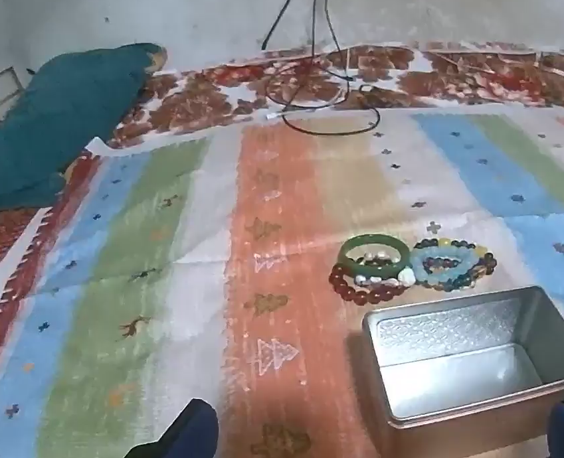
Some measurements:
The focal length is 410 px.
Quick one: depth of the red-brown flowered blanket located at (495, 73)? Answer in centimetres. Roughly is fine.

About 89 cm

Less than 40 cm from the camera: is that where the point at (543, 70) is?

No

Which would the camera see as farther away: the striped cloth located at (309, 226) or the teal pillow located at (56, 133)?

The teal pillow

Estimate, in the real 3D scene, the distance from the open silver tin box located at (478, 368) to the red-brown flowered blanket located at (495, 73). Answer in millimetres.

About 893 mm

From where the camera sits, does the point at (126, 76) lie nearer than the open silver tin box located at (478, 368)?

No

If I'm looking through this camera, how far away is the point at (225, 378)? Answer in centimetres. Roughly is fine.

About 31 cm

